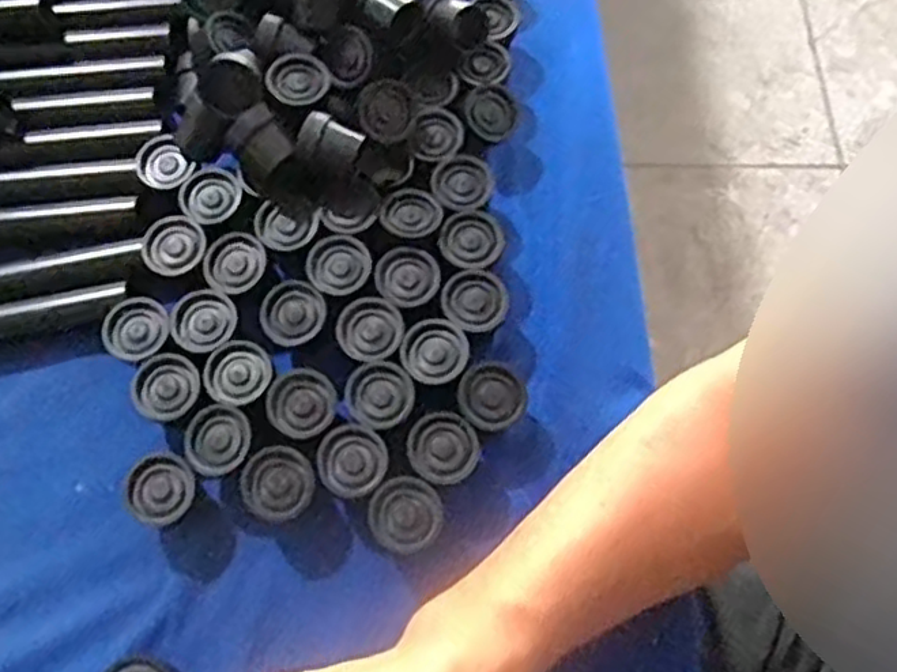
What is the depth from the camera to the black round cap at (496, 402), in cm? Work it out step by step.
Edge pixels: (491, 361), (491, 433)
Physical size parallel to the image plane ≈ 3.8 cm
Apparent size = 433 - 361 = 72 px
Focal length ≈ 800 px
Depth = focal length * physical size / apparent size = 800 * 3.8 / 72 = 42.2 cm
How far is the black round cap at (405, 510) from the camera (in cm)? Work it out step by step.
Edge pixels: (405, 475), (405, 555)
Physical size parallel to the image plane ≈ 4.1 cm
Apparent size = 555 - 475 = 80 px
Depth = focal length * physical size / apparent size = 800 * 4.1 / 80 = 41.0 cm
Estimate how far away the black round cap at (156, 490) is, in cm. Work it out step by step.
Edge pixels: (161, 452), (161, 528)
Physical size parallel to the image plane ≈ 3.9 cm
Apparent size = 528 - 452 = 76 px
Depth = focal length * physical size / apparent size = 800 * 3.9 / 76 = 41.1 cm
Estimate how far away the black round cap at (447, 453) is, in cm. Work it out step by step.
Edge pixels: (406, 449), (480, 449)
Physical size parallel to the image plane ≈ 3.9 cm
Apparent size = 480 - 406 = 74 px
Depth = focal length * physical size / apparent size = 800 * 3.9 / 74 = 42.2 cm
